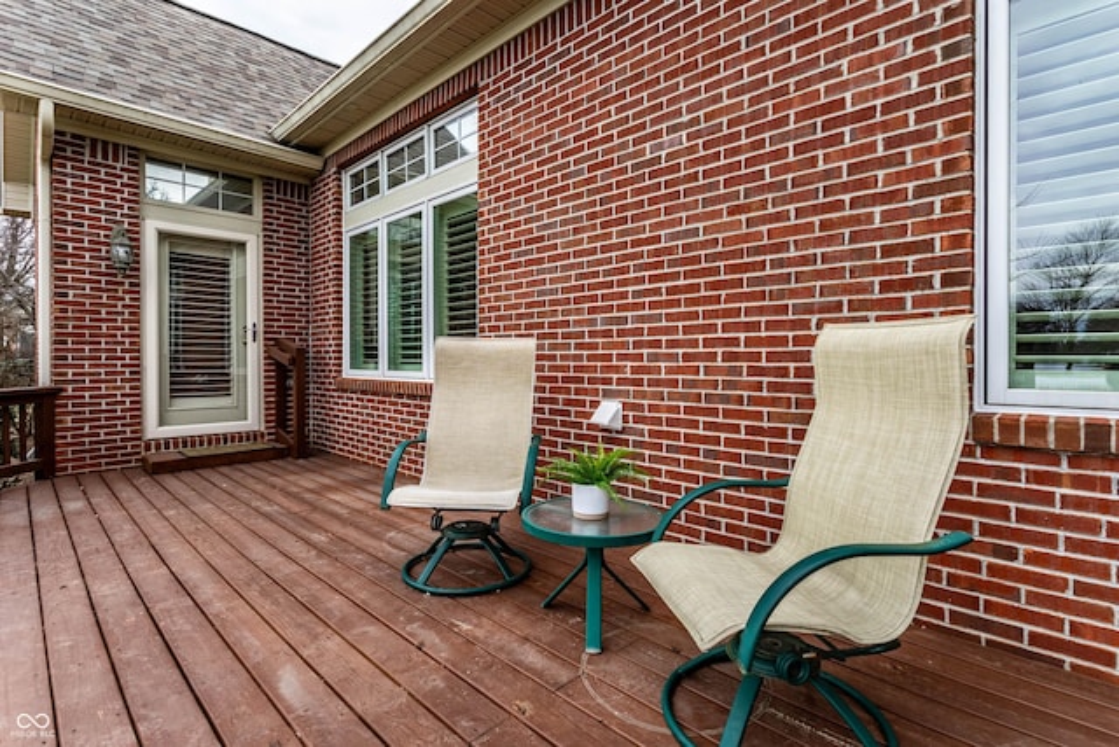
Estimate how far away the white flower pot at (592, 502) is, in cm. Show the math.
Endpoints: (571, 501), (610, 501)
Actual span ≈ 14.3 cm
Span in the image = 610 - 571 = 39 px
Focal length ≈ 570 px
Depth = focal length · actual span / span in the image = 570 · 14.3 / 39 = 209.0 cm
